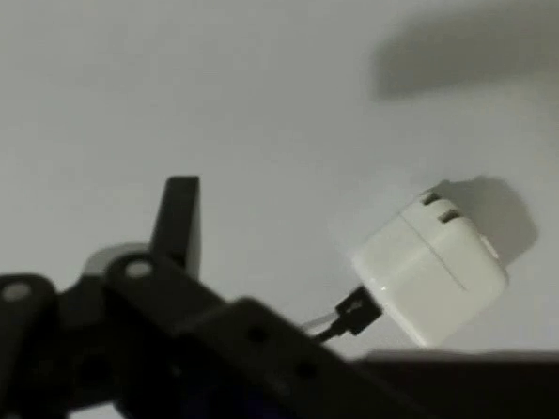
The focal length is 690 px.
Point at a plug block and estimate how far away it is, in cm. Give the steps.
Location: (432, 267)
Endpoints: (389, 221), (471, 319)
Span in pixels = √((471 - 389)² + (319 - 221)²) = 128 px
Actual span ≈ 5.0 cm
Distance from the camera = focal length · actual span / span in pixels = 690 · 5.0 / 128 = 27.0 cm
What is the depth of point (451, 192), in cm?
29.3
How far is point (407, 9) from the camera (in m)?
0.25
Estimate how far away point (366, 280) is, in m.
0.28
